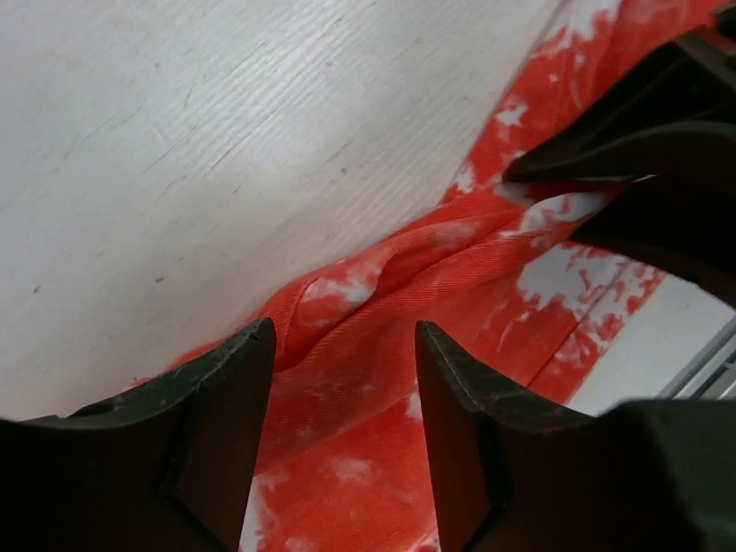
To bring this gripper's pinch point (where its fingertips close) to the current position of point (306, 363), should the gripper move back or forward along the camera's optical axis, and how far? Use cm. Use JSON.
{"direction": "forward", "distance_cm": 3.9}

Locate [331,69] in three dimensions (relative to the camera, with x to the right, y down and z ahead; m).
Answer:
(-0.012, -0.093, 0.198)

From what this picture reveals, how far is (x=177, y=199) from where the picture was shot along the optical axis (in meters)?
0.192

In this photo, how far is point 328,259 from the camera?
8.46 inches

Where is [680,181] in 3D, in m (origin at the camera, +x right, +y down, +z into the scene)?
(0.126, -0.039, 0.175)

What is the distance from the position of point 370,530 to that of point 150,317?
6.06 inches

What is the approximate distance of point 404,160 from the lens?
0.215 meters

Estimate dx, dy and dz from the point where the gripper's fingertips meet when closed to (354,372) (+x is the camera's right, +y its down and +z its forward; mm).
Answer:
(3, 24, 50)

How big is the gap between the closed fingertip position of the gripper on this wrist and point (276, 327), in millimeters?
48

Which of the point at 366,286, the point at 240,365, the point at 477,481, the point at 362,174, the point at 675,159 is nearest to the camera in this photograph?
the point at 477,481

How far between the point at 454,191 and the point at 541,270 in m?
0.067

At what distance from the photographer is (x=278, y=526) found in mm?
220

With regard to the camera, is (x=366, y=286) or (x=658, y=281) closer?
(x=366, y=286)

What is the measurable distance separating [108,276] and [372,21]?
0.522 ft

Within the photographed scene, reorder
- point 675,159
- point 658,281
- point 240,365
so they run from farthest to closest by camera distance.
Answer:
point 658,281 → point 675,159 → point 240,365

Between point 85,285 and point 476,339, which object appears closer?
point 85,285

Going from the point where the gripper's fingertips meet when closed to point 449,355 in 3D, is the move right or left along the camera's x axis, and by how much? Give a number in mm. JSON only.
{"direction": "right", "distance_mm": 27}

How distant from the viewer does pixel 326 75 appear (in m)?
0.197

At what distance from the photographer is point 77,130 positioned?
176 millimetres

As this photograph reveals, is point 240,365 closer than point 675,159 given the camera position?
Yes

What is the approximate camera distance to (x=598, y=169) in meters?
0.170

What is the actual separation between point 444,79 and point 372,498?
0.210 m

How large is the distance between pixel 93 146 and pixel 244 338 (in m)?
0.117

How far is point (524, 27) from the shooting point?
21.7 cm

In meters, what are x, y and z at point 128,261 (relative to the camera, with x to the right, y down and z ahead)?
(-0.099, -0.008, 0.191)

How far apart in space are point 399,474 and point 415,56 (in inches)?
8.01

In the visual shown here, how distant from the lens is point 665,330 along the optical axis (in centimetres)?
28.6
